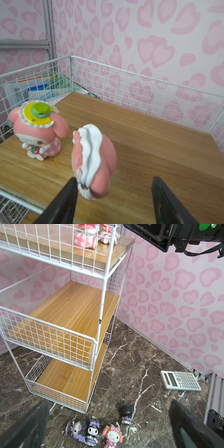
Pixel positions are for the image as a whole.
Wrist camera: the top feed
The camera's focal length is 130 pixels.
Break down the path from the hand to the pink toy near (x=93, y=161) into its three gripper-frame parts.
15 mm to the left, 20 mm up, 2 mm forward

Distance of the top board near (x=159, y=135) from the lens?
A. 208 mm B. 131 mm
A. 208 mm

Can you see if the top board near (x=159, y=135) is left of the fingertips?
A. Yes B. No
B. No

